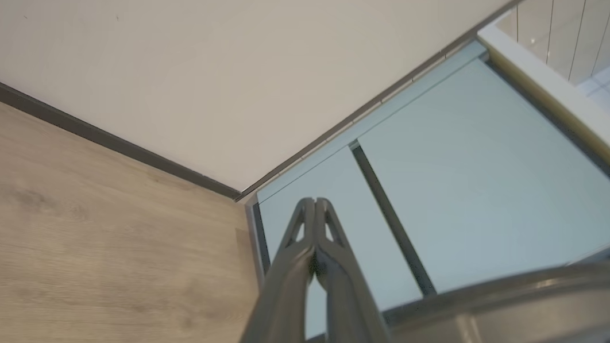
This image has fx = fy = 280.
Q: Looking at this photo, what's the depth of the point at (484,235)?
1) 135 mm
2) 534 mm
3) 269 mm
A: 2
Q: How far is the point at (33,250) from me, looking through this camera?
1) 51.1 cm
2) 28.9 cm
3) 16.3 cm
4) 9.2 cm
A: 1
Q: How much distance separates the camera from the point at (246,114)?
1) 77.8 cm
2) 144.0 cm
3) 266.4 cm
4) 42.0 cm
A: 1
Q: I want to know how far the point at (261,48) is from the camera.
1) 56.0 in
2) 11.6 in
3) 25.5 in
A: 3
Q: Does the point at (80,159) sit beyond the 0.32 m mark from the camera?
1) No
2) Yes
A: 2
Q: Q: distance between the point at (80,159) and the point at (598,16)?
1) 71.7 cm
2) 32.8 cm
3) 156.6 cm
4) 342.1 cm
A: 3
